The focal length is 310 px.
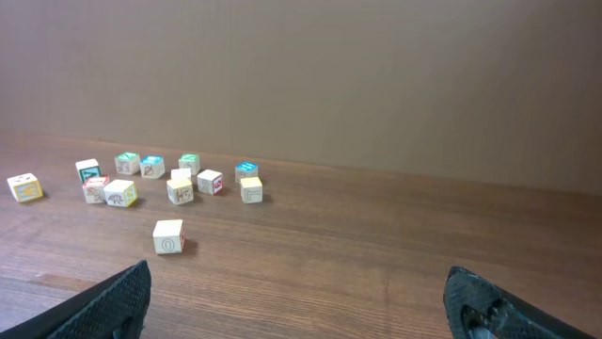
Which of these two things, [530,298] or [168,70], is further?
[168,70]

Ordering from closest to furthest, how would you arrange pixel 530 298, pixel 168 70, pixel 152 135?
pixel 530 298
pixel 168 70
pixel 152 135

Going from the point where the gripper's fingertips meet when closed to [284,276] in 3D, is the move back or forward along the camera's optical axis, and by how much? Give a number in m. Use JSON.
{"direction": "forward", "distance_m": 0.253}

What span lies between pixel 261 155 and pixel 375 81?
10.79 inches

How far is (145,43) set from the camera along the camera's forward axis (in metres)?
0.59

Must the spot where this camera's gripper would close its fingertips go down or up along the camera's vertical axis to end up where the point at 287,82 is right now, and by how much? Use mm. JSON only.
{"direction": "up", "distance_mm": 199}

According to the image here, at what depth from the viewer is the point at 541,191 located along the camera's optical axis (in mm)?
578

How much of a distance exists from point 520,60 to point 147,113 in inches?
28.21

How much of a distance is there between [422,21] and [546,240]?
0.39m

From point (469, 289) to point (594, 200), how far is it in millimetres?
692

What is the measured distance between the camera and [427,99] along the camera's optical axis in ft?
1.83

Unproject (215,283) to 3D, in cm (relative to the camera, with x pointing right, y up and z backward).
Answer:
(-9.0, -12.6, -33.2)

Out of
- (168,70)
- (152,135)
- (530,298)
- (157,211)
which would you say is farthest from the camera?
(152,135)

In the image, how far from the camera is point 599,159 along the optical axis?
21.87 inches

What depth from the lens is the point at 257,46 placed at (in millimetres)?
563

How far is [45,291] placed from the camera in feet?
1.02

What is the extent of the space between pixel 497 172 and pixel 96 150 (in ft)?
2.69

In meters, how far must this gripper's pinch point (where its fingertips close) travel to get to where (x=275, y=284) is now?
0.26

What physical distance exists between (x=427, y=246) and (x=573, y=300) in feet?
0.51

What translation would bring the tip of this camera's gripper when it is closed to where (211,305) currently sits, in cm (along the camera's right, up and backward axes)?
(-8.8, -10.3, -21.2)

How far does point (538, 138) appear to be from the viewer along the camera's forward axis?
55.7 centimetres

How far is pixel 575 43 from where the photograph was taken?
488 mm

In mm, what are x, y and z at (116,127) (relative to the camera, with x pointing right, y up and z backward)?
(-407, 92, -678)

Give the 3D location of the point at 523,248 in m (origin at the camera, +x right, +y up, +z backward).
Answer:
(0.312, -0.110, -0.418)

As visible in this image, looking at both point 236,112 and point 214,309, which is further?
point 236,112

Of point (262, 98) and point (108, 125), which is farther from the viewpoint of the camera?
point (108, 125)

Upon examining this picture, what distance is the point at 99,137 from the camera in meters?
0.69
